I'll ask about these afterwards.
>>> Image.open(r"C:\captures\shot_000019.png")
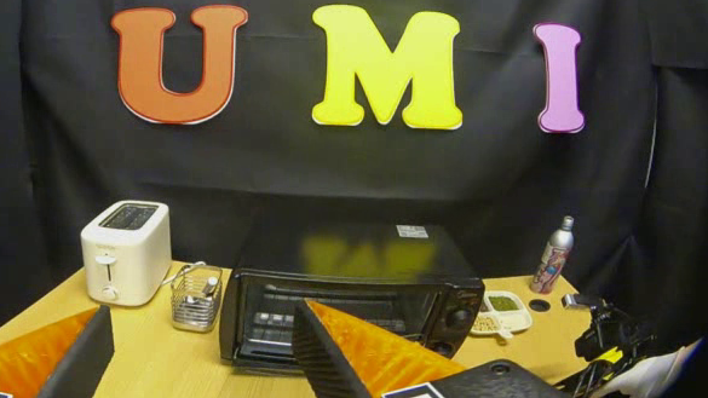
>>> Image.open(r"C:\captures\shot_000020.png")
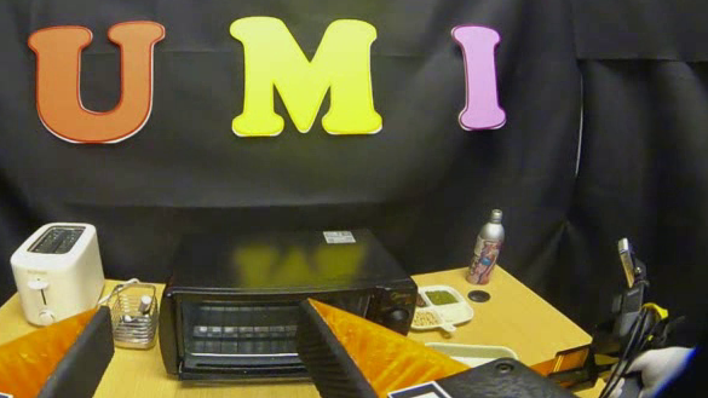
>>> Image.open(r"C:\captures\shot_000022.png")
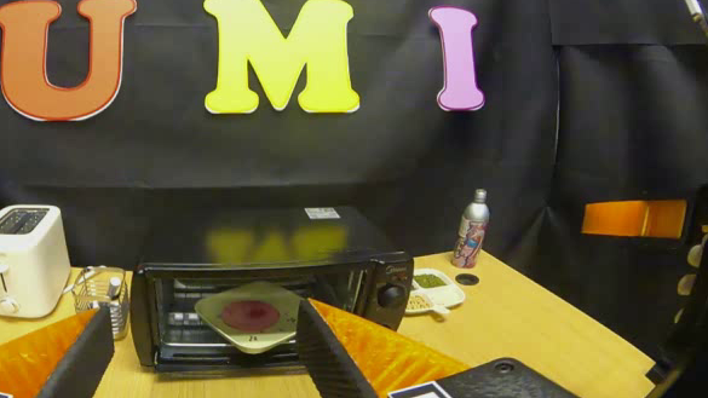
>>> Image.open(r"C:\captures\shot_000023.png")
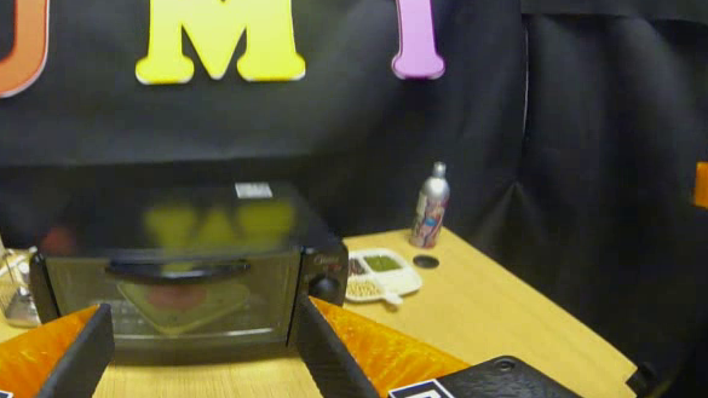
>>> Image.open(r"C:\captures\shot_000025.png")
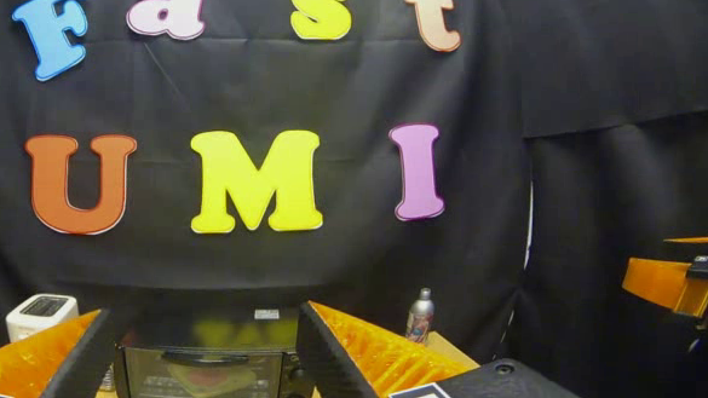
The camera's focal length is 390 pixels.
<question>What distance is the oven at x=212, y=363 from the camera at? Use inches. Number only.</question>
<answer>20.3</answer>
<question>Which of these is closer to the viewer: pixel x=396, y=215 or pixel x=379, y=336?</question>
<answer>pixel x=379, y=336</answer>
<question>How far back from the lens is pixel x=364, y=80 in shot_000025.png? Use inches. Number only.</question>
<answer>40.2</answer>
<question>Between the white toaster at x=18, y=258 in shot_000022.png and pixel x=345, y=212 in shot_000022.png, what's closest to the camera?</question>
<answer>white toaster at x=18, y=258 in shot_000022.png</answer>
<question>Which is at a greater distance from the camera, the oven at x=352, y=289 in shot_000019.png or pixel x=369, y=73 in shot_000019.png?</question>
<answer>pixel x=369, y=73 in shot_000019.png</answer>
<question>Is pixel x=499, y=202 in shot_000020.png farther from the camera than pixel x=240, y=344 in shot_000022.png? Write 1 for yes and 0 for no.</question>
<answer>1</answer>
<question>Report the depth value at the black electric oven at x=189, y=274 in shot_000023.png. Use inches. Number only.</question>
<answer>12.2</answer>
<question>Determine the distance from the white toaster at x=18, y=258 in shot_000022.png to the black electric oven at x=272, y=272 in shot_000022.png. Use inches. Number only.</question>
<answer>13.7</answer>
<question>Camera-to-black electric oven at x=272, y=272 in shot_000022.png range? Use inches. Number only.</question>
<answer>15.4</answer>
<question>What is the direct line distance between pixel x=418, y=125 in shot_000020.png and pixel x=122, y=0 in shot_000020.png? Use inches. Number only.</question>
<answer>28.6</answer>
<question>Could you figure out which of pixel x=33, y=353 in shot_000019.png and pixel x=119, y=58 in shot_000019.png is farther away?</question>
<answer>pixel x=119, y=58 in shot_000019.png</answer>
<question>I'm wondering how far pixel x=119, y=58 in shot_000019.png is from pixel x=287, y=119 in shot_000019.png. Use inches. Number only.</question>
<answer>15.9</answer>
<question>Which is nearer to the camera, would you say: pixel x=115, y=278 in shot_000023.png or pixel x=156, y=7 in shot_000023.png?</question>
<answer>pixel x=115, y=278 in shot_000023.png</answer>
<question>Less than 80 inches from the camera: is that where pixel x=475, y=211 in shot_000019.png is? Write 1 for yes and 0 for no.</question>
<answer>1</answer>
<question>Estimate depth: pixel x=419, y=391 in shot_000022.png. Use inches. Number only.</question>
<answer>3.5</answer>
